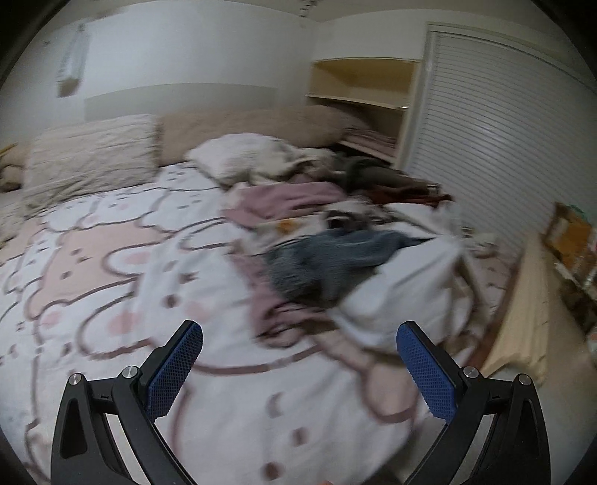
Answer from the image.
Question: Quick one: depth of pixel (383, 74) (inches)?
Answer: It's about 38.9 inches away.

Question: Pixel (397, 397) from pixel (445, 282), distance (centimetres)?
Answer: That's roughly 13.8 centimetres.

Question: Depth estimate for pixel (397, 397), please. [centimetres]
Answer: 20.2 centimetres or so.

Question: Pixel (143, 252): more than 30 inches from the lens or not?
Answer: No

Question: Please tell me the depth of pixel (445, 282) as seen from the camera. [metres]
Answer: About 0.215 metres from the camera.

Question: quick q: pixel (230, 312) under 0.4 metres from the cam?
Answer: Yes

